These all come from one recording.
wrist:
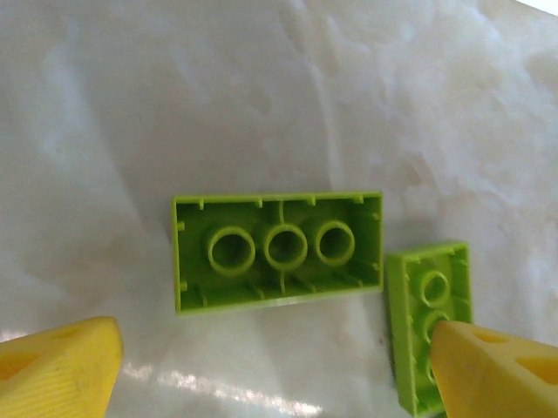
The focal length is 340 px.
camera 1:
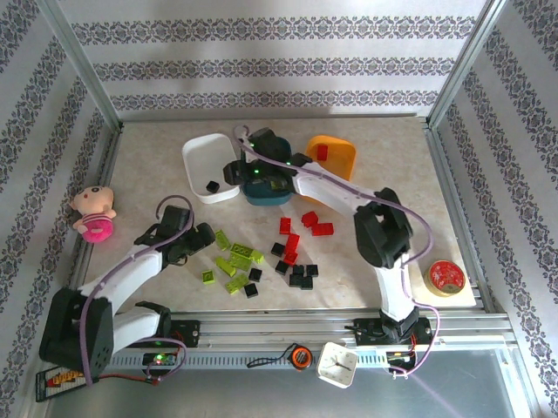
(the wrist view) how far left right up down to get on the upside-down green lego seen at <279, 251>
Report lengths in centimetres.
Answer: Right by 0.1 cm and up by 1.5 cm
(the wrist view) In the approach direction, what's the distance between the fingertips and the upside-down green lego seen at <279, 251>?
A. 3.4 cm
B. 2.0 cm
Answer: B
